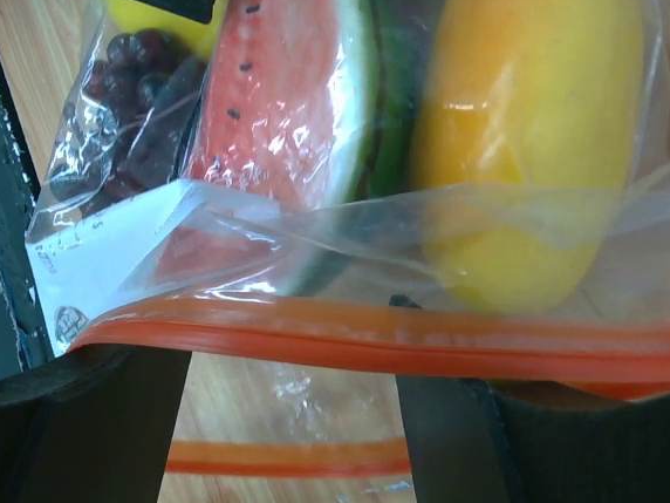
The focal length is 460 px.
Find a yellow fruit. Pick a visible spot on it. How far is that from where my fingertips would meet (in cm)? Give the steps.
Where the fingertips would meet: at (290, 306), depth: about 14.9 cm
Yellow fruit: at (533, 82), depth: about 12.0 cm
Ahead = object depth - fingertip depth = 12.0 - 14.9 = -2.9 cm
Right of the fingertips: about 6.6 cm
Down from the fingertips: about -6.3 cm
Straight-line distance = sqrt(ahead^2 + right^2 + down^2) = sqrt((-2.9)^2 + 6.6^2 + (-6.3)^2) = 9.6 cm
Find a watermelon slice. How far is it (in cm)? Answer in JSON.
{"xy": [305, 121], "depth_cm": 13.1}
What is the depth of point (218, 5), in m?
0.152
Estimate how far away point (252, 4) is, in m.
0.141
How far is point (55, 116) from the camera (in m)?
0.306
